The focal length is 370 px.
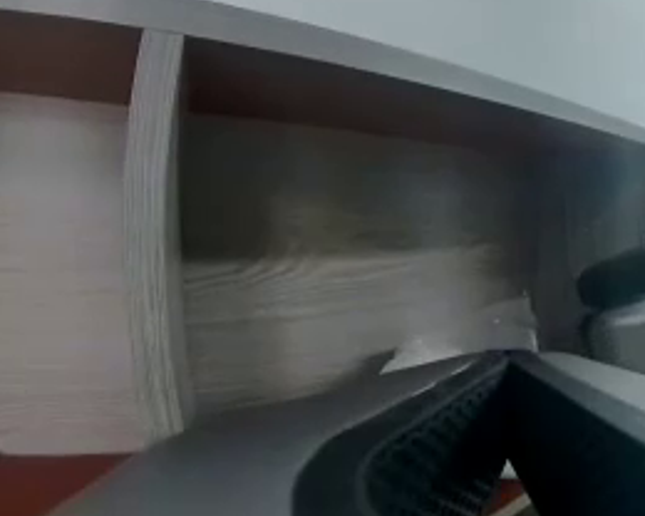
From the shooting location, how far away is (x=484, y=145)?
279 millimetres

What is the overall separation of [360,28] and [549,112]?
168 millimetres

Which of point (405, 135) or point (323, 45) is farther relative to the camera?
point (405, 135)

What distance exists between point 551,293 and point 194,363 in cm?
30.3

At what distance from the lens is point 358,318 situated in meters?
0.289

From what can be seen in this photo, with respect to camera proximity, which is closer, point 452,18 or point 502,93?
point 502,93

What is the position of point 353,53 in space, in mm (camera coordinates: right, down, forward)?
(6, -67, 116)

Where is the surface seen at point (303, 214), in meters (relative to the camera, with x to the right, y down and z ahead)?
(-0.013, -0.028, 0.263)

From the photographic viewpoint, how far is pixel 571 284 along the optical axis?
29.6 cm

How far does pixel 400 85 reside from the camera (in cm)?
13.2

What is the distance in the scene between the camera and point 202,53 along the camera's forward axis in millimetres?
119

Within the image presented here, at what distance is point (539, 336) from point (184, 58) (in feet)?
1.217

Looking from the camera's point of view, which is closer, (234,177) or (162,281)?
(162,281)

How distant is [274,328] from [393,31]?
0.233 meters

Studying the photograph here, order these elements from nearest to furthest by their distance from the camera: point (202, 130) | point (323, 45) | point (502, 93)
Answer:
point (323, 45) < point (502, 93) < point (202, 130)

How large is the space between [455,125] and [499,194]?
0.137m

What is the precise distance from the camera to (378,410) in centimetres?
8.6

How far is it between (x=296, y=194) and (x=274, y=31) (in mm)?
153

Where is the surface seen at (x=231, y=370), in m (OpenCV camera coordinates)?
(-0.060, 0.073, 0.267)

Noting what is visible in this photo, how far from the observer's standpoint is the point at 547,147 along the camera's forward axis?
0.255 m

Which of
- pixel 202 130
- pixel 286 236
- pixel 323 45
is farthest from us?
pixel 286 236

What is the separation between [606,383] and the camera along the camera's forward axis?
76 mm

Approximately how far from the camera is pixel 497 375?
0.102 meters
